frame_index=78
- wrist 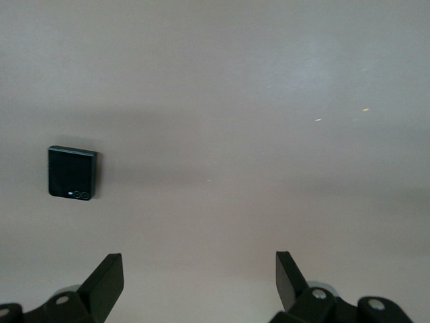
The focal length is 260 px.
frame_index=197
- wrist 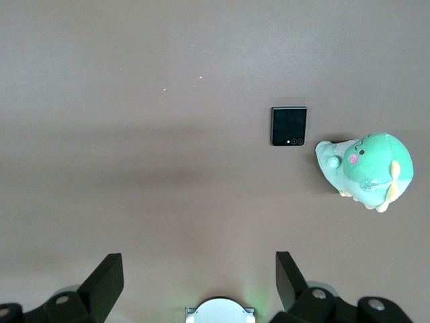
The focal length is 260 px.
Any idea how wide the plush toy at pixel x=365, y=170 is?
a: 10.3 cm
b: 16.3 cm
b: 16.3 cm
